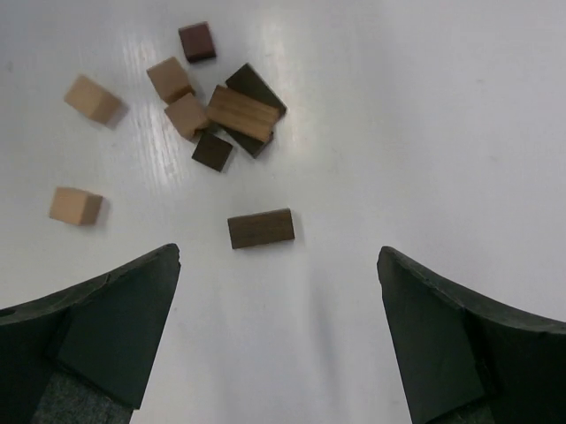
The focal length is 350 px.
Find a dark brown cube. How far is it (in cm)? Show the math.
Pixel: (197, 41)
Edge pixels: (192, 25), (202, 60)
Size in pixels = sqrt((202 - 192)**2 + (60 - 25)**2) = 36 px
True size ~ 3.4 cm
Distance = focal length * true size / size in pixels = 350 * 3.4 / 36 = 33.1 cm
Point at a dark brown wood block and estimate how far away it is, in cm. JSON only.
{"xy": [244, 81], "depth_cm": 34.8}
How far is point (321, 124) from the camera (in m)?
0.365
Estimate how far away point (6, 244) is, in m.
0.354
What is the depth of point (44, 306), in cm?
8.1
